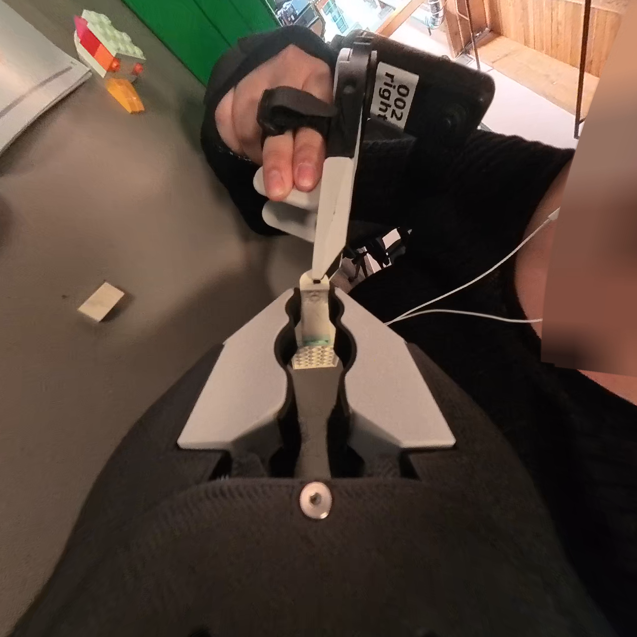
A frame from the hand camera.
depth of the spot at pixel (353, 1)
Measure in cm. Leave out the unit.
467.3
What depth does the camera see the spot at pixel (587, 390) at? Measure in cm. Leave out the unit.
21.3
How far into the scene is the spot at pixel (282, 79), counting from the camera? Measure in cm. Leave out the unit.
16.2
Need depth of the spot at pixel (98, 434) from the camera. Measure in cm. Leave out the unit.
9.3
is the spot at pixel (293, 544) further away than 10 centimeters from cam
no
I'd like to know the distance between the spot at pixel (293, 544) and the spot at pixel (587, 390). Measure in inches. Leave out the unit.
10.9
